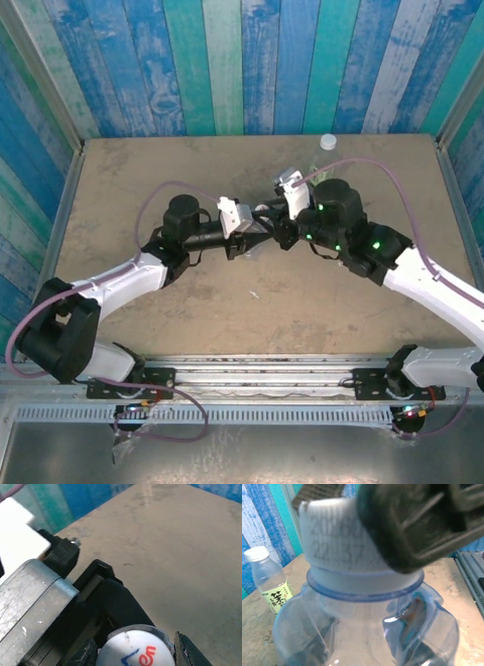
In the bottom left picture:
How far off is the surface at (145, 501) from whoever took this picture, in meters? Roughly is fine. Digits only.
0.68
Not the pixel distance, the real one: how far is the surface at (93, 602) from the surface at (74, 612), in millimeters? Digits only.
13
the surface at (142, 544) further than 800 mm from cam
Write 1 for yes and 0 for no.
0
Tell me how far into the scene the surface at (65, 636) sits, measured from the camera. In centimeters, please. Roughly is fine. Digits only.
14
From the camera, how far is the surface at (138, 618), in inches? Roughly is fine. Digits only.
6
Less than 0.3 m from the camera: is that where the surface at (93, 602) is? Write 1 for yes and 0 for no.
1
